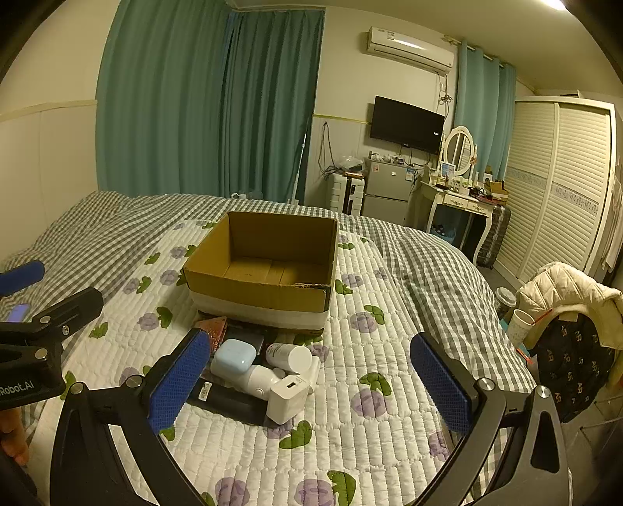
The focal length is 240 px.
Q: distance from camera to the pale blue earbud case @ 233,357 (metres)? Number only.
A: 0.27
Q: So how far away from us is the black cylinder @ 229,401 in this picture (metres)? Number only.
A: 0.25
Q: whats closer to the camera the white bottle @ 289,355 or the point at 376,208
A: white bottle @ 289,355
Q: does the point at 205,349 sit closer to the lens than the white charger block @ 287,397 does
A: Yes.
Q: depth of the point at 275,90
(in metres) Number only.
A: 1.88
